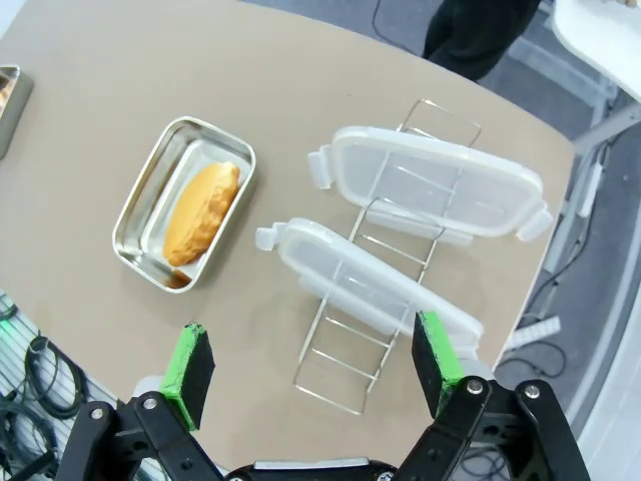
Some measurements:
**How long is the bun please?**
Approximately 14.2 centimetres.

